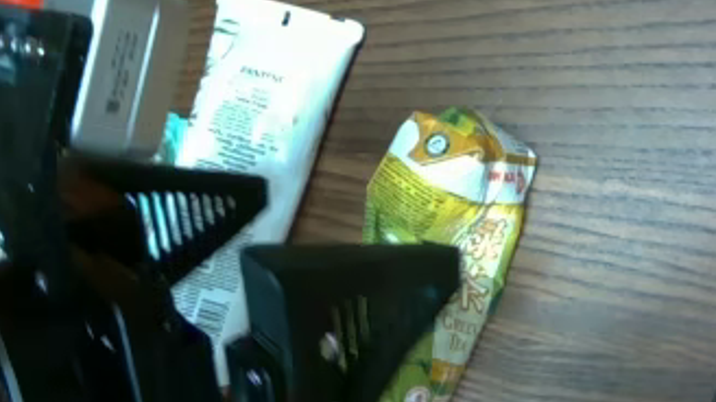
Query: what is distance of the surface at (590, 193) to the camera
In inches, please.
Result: Roughly 12.2 in.
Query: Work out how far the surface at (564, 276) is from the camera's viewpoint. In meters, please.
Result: Roughly 0.310 m.
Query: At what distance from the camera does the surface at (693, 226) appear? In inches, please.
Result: Roughly 11.5 in.
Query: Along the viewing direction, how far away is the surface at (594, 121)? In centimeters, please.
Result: Roughly 31.0 cm.
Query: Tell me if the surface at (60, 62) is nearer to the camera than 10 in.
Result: Yes.
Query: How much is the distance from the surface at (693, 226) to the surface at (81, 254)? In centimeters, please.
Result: Roughly 23.6 cm.
